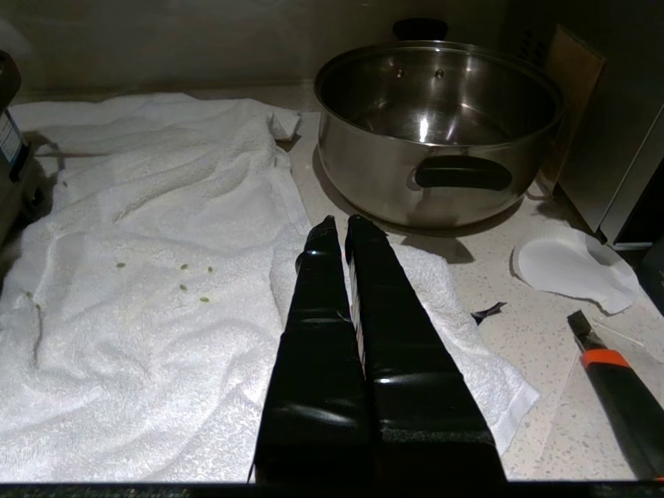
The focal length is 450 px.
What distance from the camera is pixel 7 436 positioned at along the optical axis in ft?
0.973

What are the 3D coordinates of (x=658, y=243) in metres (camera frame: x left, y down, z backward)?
(-0.265, -0.005, -0.372)

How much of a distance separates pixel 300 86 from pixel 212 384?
475mm

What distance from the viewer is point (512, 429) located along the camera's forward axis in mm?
293

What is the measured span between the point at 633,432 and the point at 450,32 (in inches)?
19.78

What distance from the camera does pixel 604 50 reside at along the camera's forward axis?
38.6cm

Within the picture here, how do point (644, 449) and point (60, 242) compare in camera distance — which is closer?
point (644, 449)

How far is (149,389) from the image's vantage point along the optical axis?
32.4cm

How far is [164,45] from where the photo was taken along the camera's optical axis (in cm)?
61.2

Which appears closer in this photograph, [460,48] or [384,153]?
[384,153]

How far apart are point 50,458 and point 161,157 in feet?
1.075

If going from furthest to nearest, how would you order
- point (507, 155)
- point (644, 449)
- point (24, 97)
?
point (24, 97) → point (507, 155) → point (644, 449)

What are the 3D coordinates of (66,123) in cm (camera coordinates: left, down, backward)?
(35.7, -16.9, -58.7)

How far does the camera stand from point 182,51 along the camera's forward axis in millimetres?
619

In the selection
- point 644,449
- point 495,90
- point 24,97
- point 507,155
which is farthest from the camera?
point 24,97

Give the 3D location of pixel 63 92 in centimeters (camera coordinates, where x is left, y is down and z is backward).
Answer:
(40.0, -23.3, -65.1)

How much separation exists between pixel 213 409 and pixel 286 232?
0.581ft

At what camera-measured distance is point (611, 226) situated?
0.389m

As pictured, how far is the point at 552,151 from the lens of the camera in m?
0.481

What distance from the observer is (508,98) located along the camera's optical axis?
494 millimetres

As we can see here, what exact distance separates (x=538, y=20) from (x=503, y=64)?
6.3 centimetres

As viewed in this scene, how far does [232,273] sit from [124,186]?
0.178 m

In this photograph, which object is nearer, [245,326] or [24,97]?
[245,326]
